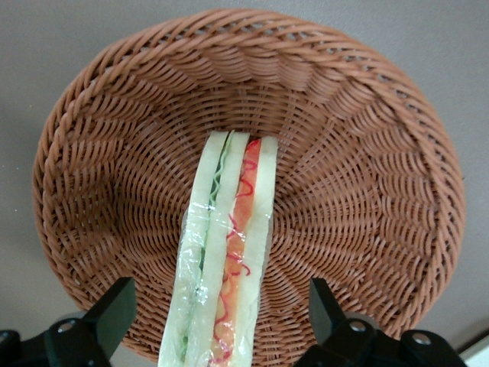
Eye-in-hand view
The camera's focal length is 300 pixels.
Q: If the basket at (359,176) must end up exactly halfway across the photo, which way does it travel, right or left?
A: left
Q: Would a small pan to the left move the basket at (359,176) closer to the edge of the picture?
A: yes
